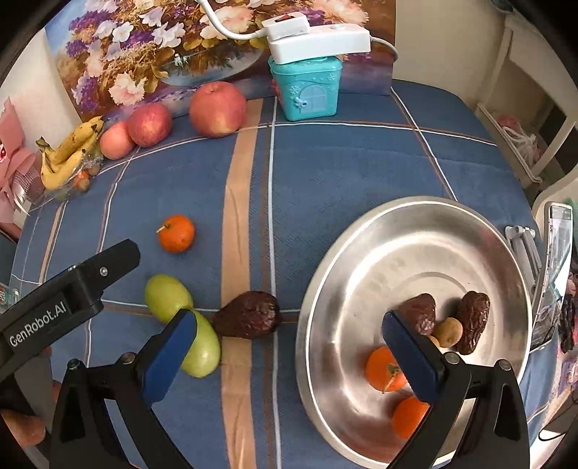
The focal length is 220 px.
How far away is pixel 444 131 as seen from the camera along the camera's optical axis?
9.43 inches

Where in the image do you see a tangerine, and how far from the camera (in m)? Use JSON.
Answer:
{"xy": [176, 233], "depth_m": 0.187}

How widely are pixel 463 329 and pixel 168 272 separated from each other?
27.8 cm

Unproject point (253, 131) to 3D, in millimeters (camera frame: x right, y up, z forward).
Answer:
(-45, 150, 256)

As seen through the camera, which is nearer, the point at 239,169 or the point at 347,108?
the point at 239,169

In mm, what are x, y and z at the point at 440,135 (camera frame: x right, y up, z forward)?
(222, 164, 236)

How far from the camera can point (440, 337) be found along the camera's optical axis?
0.138m

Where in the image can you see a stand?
[522,250]

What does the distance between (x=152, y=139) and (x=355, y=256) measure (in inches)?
12.94

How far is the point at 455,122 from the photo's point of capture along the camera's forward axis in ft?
0.816

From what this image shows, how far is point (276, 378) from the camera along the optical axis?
0.513 ft

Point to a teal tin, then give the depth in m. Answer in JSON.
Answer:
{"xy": [307, 88], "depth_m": 0.215}

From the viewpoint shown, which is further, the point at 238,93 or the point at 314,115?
the point at 314,115

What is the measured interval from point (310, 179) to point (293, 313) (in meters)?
0.129

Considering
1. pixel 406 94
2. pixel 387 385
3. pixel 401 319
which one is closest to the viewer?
pixel 401 319

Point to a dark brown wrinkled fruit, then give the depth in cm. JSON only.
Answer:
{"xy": [249, 319], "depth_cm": 14.8}

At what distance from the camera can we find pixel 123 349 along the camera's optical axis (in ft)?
0.565

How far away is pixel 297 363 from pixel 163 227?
164 mm

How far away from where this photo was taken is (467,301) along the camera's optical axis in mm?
140

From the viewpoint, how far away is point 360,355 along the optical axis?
0.155 m

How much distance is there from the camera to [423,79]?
0.945 feet

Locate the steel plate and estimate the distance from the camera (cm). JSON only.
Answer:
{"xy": [397, 245], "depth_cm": 18.1}
